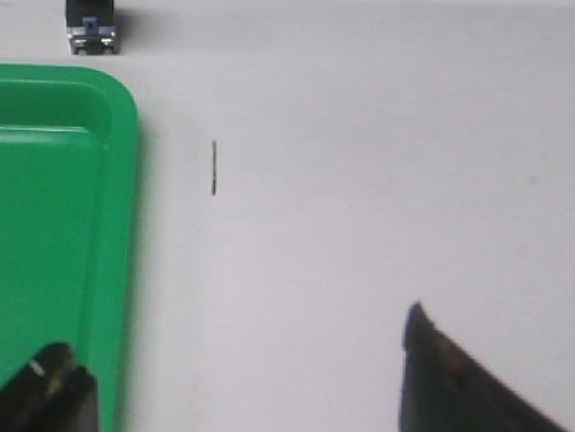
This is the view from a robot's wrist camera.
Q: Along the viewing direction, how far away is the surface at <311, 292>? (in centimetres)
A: 38.3 cm
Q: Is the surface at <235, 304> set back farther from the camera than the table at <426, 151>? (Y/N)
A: N
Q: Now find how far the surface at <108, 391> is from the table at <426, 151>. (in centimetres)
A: 23.5 cm
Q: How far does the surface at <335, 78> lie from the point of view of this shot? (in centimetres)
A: 46.4 cm
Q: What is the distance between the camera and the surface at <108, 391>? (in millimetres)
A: 315 mm
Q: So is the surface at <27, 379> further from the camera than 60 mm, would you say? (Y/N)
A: Y
